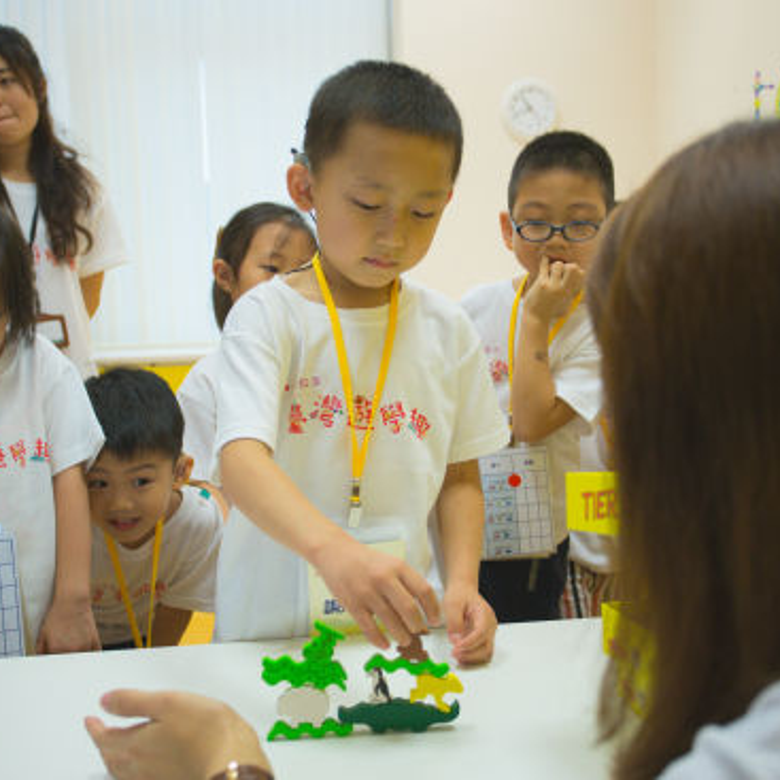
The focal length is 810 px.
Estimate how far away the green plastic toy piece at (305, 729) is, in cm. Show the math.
Opposite edges: (267, 733), (354, 728)
Real size ≈ 9.3 cm
Size in pixels = √((354 − 267)² + (733 − 728)²) = 87 px
Distance = focal length × real size / size in pixels = 810 × 9.3 / 87 = 86.6 cm
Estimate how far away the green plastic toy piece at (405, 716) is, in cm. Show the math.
Opposite edges: (337, 718), (459, 713)
Real size ≈ 13.1 cm
Size in pixels = √((459 − 337)² + (718 − 713)²) = 122 px
Distance = focal length × real size / size in pixels = 810 × 13.1 / 122 = 87.0 cm
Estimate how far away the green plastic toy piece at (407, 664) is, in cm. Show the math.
Opposite edges: (365, 662), (450, 670)
Real size ≈ 9.4 cm
Size in pixels = √((450 − 365)² + (670 − 662)²) = 85 px
Distance = focal length × real size / size in pixels = 810 × 9.4 / 85 = 89.6 cm
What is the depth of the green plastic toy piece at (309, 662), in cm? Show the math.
Opposite edges: (260, 675), (347, 675)
Real size ≈ 9.4 cm
Size in pixels = 347 − 260 = 87 px
Distance = focal length × real size / size in pixels = 810 × 9.4 / 87 = 87.5 cm
